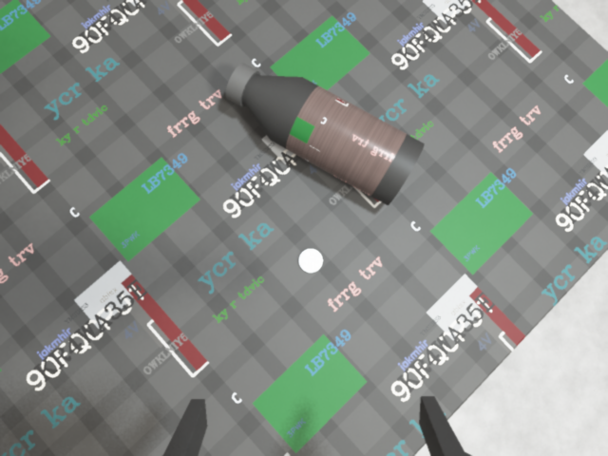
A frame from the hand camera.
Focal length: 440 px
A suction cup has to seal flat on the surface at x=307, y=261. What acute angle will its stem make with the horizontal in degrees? 90
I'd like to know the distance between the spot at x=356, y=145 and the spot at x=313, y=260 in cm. 9.6
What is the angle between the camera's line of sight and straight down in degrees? 10
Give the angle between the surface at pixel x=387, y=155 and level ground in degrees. 9
